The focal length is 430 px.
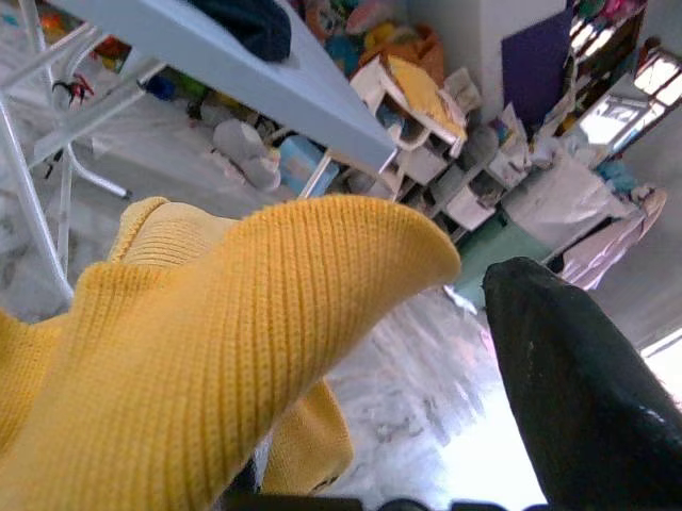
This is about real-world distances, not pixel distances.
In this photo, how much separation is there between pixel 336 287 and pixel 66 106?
947 millimetres

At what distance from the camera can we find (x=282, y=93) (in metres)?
0.477

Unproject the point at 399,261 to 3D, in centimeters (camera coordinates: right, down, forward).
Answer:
(0.9, 0.2, 6.8)

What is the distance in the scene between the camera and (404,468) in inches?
48.38

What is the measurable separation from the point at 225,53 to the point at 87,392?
42.5 centimetres

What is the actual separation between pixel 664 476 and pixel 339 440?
9.0 centimetres

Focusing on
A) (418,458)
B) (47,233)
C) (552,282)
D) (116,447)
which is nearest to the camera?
(116,447)

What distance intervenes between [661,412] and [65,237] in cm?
113.3

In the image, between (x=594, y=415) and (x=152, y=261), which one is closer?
(x=594, y=415)

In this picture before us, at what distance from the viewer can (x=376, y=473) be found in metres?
1.152

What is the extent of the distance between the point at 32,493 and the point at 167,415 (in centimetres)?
1.9

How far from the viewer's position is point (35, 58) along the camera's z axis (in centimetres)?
73.8

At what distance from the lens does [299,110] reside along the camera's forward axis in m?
0.501

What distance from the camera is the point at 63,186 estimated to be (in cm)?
94.9

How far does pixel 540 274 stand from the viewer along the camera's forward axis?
0.083 metres

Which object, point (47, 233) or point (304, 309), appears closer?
point (304, 309)

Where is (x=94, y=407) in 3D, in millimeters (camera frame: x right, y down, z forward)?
(-35, 22, 62)

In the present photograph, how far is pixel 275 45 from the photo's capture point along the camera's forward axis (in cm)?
47.5

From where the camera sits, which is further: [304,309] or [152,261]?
[152,261]

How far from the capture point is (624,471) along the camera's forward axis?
0.067 meters

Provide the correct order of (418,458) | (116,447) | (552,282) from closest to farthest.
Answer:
(116,447) < (552,282) < (418,458)

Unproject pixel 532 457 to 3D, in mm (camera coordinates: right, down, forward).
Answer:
(36, 38, 80)
